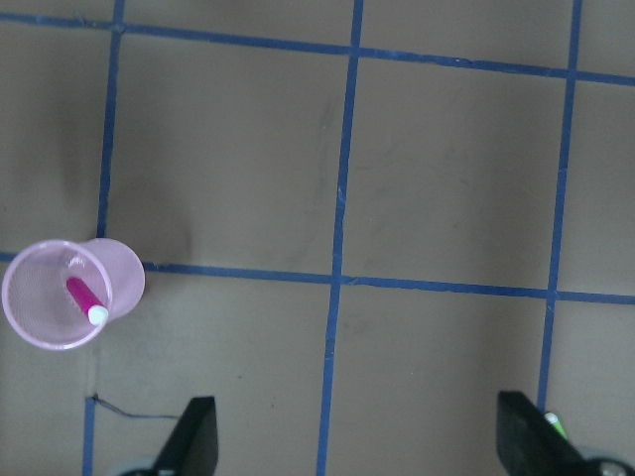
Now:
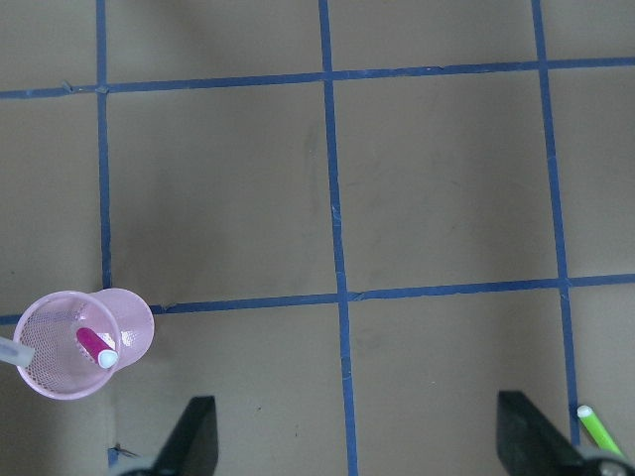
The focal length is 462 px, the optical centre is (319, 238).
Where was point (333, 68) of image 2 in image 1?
[361, 44]
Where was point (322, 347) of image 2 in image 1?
[310, 325]
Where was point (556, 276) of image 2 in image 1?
[545, 287]
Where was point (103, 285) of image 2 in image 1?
[97, 234]
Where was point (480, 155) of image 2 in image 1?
[494, 157]
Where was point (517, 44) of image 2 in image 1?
[550, 48]
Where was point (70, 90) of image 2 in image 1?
[84, 24]
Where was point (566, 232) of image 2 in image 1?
[563, 246]
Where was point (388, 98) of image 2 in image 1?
[412, 85]
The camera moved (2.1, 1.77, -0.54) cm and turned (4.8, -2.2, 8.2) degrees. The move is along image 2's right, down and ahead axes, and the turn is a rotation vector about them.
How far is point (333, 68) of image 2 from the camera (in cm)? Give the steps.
Same point in image 1: (361, 44)
Lens distortion: small
Without the rotation = (361, 44) rotated by (-4.8, 2.2, -8.2) degrees = (353, 82)
Parallax in x = 353 − 333 = 20 px
Pixels from centre = 353 − 319 = 34 px
Depth = (focal length × move right − pixels from centre × move ahead) / parallax = (462 × 2.1 − 34 × (-0.54)) / 20 = (970.2 − (-18.36)) / 20 = 988.56 / 20 = 49.4 cm
